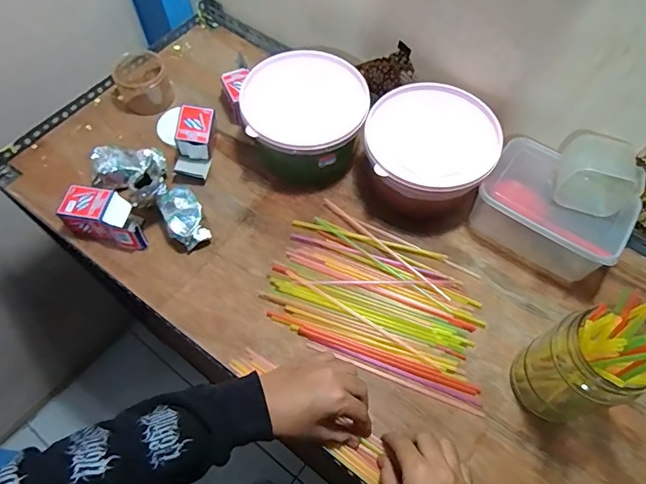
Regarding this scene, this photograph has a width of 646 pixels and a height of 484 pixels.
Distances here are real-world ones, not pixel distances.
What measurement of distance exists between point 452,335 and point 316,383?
209mm

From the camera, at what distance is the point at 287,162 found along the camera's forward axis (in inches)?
29.38

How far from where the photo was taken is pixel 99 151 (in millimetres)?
689

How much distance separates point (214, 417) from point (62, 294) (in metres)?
1.16

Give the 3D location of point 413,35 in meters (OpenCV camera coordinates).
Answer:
(0.137, -0.311, 0.679)

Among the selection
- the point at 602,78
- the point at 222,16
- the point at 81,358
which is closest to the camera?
the point at 602,78

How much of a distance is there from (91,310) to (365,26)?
4.049 ft

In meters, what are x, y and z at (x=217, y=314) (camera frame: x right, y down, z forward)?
(-0.146, 0.101, 0.629)

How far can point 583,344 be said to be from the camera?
443mm

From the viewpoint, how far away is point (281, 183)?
741 millimetres

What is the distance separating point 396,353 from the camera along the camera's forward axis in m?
0.59

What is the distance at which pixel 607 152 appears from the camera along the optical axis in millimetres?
569

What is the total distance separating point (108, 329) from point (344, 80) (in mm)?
1264

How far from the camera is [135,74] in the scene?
84.3cm

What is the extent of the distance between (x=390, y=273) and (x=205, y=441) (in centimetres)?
32.9

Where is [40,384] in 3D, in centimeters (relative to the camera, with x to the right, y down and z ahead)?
(-91.9, 46.4, 147.9)

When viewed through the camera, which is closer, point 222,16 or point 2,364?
point 222,16

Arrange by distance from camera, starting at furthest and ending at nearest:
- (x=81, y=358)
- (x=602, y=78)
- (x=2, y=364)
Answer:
(x=81, y=358), (x=2, y=364), (x=602, y=78)

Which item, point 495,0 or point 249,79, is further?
point 249,79

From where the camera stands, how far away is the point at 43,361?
145.0 centimetres

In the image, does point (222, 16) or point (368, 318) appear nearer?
point (368, 318)

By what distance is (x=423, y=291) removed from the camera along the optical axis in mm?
632

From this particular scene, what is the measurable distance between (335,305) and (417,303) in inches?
4.51
